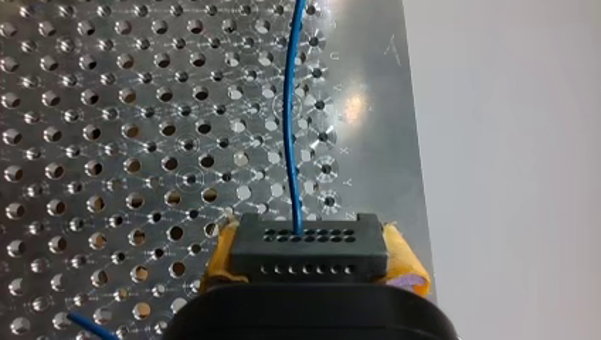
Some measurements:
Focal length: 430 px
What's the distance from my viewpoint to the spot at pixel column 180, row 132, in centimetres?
Approximately 24.4 cm.
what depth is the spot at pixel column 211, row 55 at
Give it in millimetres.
I'd estimate 252 mm.
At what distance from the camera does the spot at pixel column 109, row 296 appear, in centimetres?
That's 23.0 cm.
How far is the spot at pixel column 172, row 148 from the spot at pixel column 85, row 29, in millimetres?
It's about 84 mm.
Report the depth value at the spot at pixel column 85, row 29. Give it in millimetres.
Its depth is about 244 mm.
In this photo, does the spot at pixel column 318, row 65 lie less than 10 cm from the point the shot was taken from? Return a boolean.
false
